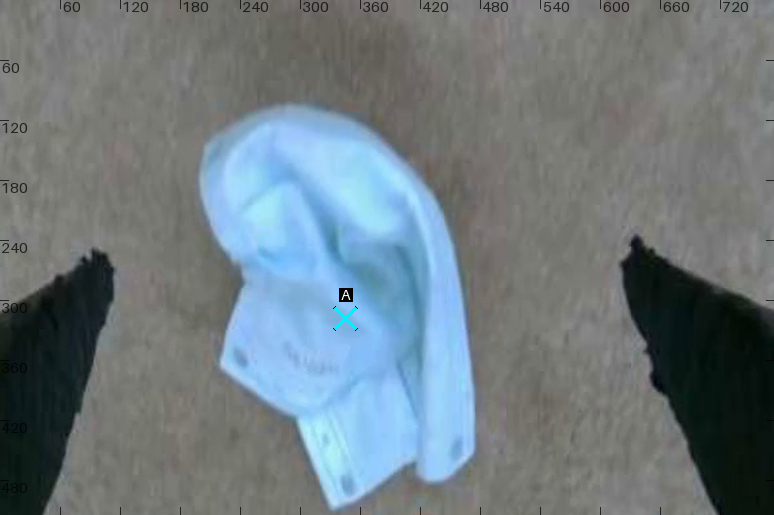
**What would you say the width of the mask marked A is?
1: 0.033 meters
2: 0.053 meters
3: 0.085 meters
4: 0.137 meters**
3

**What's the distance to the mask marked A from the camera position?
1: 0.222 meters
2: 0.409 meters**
1

